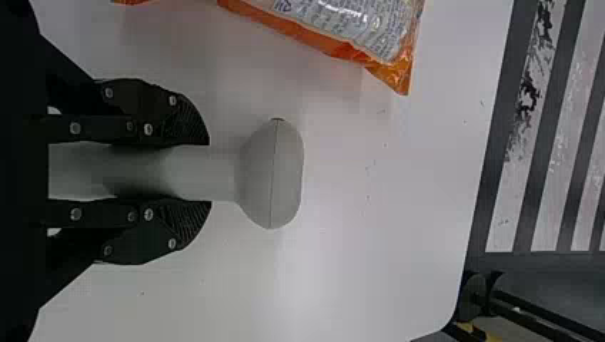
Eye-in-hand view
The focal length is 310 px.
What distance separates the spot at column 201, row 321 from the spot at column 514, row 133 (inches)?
93.2 inches.
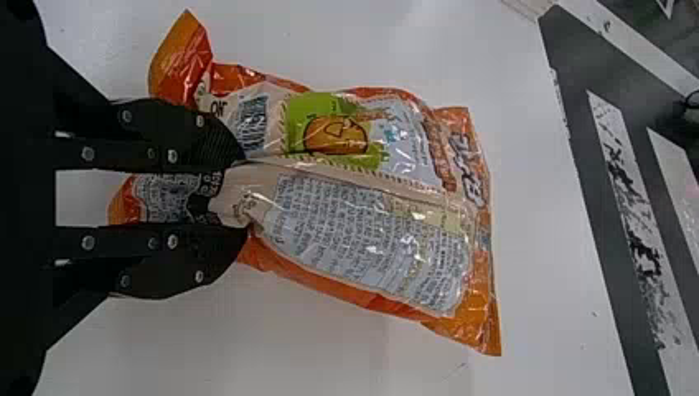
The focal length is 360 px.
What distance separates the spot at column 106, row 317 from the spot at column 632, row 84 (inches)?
149.2 inches.
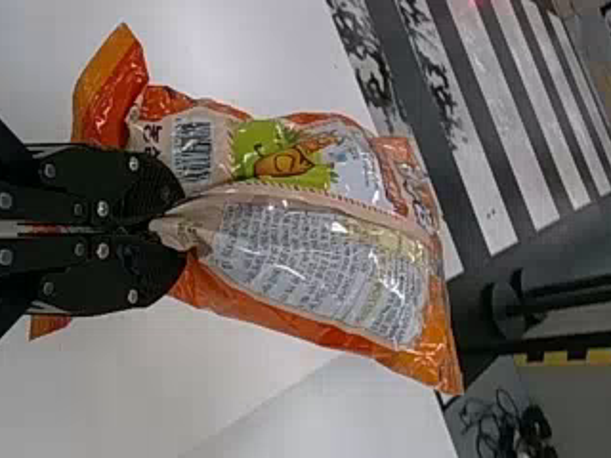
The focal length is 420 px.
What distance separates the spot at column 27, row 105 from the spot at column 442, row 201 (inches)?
78.2 inches.
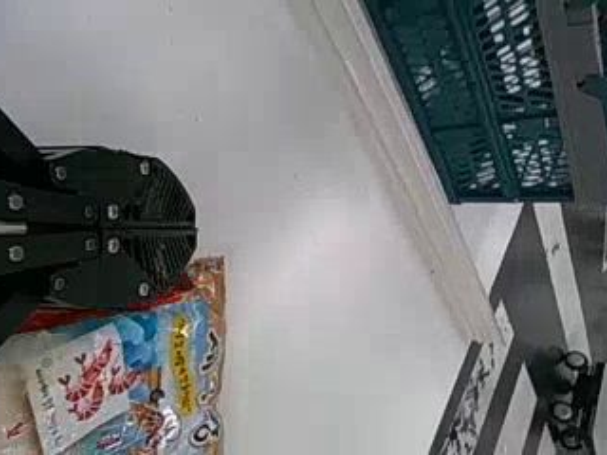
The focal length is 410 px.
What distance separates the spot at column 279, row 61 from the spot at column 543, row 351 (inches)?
148.9 inches.
